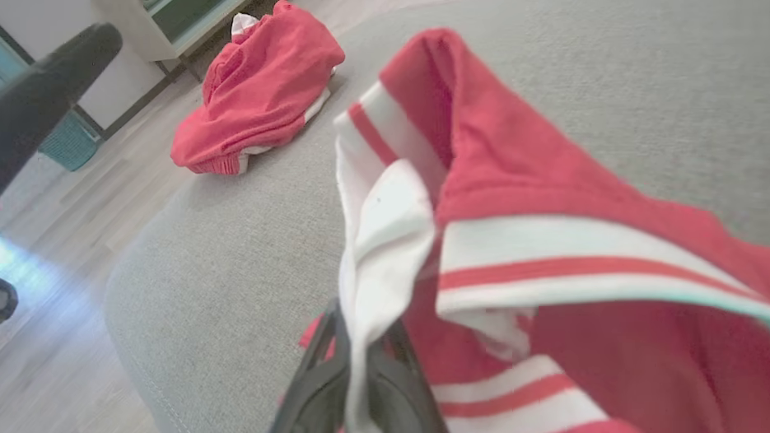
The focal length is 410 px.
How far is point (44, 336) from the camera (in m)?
1.16
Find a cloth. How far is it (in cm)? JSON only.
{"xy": [268, 73], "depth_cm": 34.4}
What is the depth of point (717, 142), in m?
0.17
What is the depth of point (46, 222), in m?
1.75
